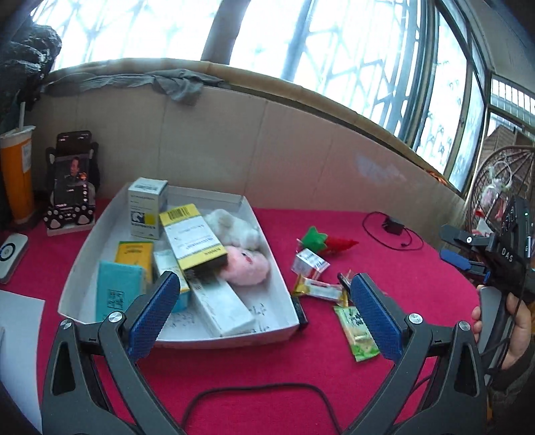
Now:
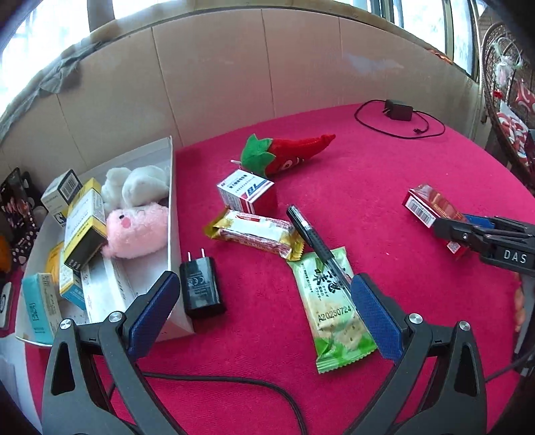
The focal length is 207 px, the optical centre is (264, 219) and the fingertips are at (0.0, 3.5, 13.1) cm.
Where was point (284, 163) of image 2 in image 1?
[327, 251]
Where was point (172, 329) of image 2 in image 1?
[277, 336]
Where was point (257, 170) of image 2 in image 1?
[315, 251]
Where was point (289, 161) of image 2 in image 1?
[330, 250]
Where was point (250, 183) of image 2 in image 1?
[316, 260]
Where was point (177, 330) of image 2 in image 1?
[282, 336]
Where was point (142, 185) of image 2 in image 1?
[258, 238]
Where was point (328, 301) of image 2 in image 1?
[357, 328]
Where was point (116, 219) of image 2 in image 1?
[239, 254]
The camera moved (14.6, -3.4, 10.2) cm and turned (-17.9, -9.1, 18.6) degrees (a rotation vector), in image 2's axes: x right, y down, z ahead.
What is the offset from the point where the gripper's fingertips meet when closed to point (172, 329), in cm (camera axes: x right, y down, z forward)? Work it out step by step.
Same point in image 1: (277, 336)
Lens distortion: too large to triangulate
Estimated depth: about 11.3 cm
Right of the camera: about -6.1 cm
Down from the camera: about 7.3 cm
Offset = (right, down, depth) - fingertips = (-6.1, 7.3, 11.3) - (0.0, 3.5, 13.1) = (-6.1, 3.8, -1.8) cm
Is that point where the fingertips would close? no
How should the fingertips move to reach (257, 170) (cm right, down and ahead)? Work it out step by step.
Same point in image 1: (315, 251)
Lens distortion: small
With the camera's turn undone = (315, 251) rotated by (17.9, 9.1, -18.6) degrees = (350, 162)
Parallax in x = 350 - 257 = 93 px
Pixels from centre = 350 - 264 = 86 px
Depth = (focal length * move right - pixels from centre * move ahead) / parallax = (207 * 14.6 - 86 * 10.2) / 93 = (3022.2 - 877.2) / 93 = 2145 / 93 = 23.1 cm
Right of the camera = (x - centre x) * depth / focal length = (257 - 264) * 23.1 / 207 = -0.8 cm
Down from the camera = (y - centre y) * depth / focal length = (170 - 219) * 23.1 / 207 = -5.5 cm
Offset = (right, down, depth) - fingertips = (-0.8, -5.5, 23.1) - (0.0, 3.5, 13.1) = (-0.8, -9.0, 10.0) cm
Is that point where the fingertips would close? no
